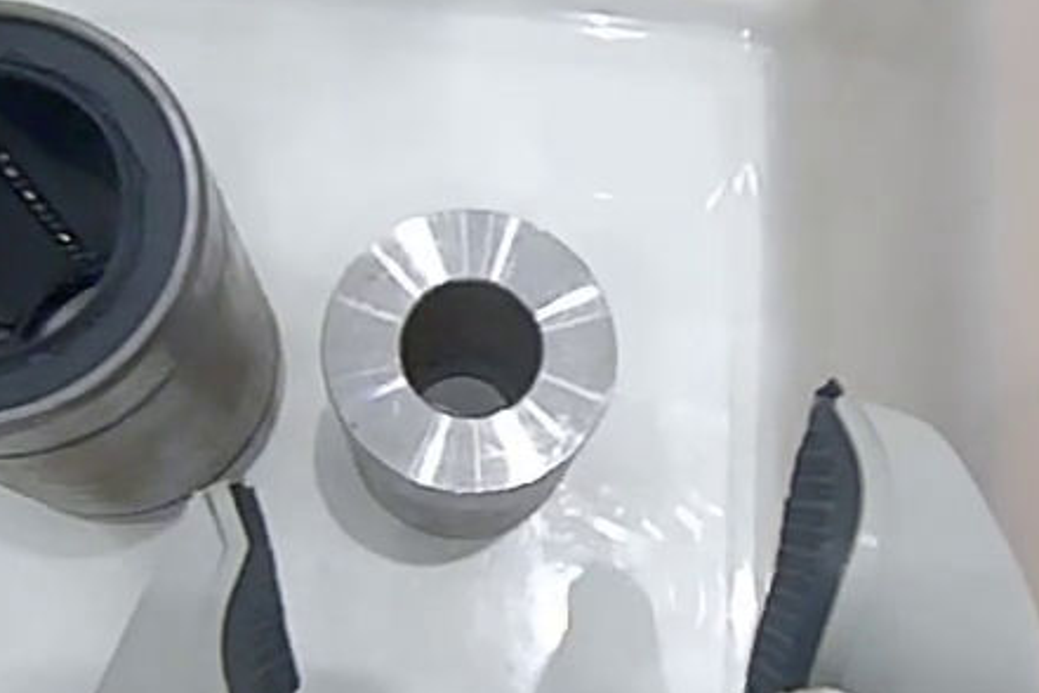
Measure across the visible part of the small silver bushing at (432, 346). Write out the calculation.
True size: about 3.9 cm
Endpoints: (339, 280), (579, 451)
Apparent size = sqrt((579 - 339)^2 + (451 - 280)^2) = 295 px
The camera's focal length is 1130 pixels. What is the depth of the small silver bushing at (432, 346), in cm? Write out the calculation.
Depth = focal length * true size / apparent size = 1130 * 3.9 / 295 = 14.9 cm
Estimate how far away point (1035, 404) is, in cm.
12.4
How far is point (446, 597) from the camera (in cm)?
19.3
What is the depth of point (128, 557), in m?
0.188
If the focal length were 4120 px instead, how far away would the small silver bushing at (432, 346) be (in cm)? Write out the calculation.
Depth = focal length * true size / apparent size = 4120 * 3.9 / 295 = 54.5 cm
